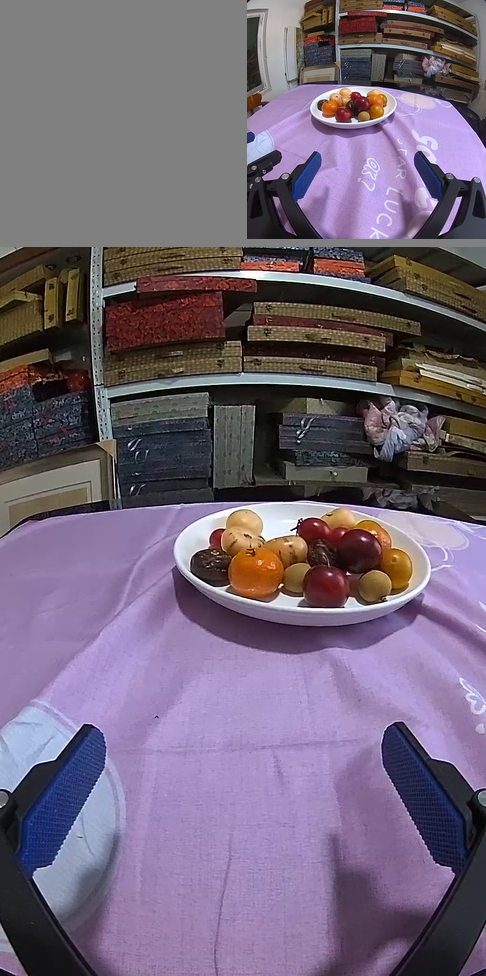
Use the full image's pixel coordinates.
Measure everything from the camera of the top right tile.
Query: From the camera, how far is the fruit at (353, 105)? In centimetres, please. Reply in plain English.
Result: From where the picture was taken, the fruit at (353, 105) is about 29.2 centimetres away.
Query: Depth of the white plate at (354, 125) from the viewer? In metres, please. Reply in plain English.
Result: Relative to the camera, the white plate at (354, 125) sits at a depth of 0.233 metres.
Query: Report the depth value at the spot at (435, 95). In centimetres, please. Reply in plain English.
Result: The camera is separated from the spot at (435, 95) by 118.0 centimetres.
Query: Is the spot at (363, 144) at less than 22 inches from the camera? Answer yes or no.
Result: Yes
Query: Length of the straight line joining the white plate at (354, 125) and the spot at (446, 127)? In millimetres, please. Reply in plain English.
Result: distance from the white plate at (354, 125) to the spot at (446, 127) is roughly 268 millimetres
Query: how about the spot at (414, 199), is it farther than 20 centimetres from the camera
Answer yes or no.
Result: No
